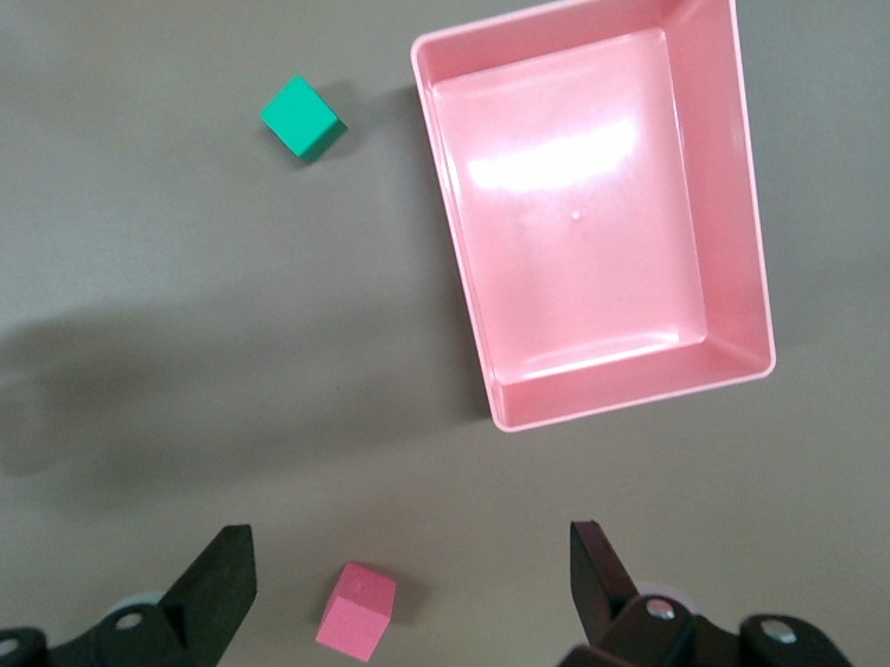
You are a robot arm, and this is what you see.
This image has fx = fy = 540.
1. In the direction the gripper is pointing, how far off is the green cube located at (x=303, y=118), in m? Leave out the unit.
0.321
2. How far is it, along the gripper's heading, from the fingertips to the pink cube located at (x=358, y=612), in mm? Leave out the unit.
352
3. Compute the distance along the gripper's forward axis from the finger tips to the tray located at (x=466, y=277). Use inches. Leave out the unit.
11.5
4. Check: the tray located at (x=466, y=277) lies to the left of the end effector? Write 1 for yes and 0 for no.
0
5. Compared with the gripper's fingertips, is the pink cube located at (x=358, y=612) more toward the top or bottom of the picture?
bottom
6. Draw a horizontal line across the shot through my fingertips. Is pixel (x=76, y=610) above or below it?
below
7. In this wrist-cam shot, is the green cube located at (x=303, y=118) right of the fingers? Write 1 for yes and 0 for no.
0
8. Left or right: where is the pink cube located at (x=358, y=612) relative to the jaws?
left
